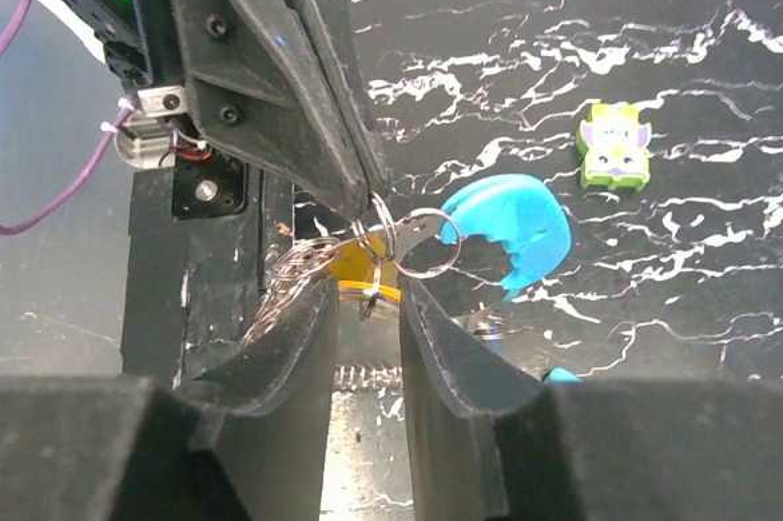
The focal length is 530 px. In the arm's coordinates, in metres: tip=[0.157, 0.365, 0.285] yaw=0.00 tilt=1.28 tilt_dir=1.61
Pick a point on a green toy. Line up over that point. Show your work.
Green toy: pixel (611, 139)
Spot straight below the gripper: (368, 291)
Error right in the image ≈ 0.162 m
Error up in the image ≈ 0.188 m
Image right, in the arm's axes = (cos(yaw), sin(yaw)) = (cos(0.00), sin(0.00)) = (1.000, 0.000)
Image up, in the arm's axes = (-sin(yaw), cos(yaw)) = (0.000, 1.000)
Move = error right × image right + error up × image up = 0.162 × (1.000, 0.000) + 0.188 × (0.000, 1.000) = (0.162, 0.188) m
Target = tip + move = (0.157, 0.365) + (0.162, 0.188) = (0.319, 0.553) m
Distance to move = √(0.162² + 0.188²) = 0.248 m
Lined up before moving (within 0.02 m)? 0.248 ≥ 0.02, so no
